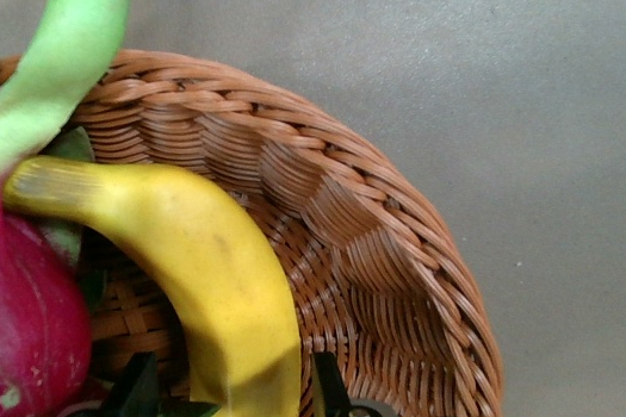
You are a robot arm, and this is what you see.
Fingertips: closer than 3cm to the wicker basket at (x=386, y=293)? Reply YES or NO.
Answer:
NO.
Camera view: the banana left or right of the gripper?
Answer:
Left.
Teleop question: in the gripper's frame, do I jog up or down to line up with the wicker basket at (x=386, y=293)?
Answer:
Up.
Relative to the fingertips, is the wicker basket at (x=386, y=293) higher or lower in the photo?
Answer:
Higher.
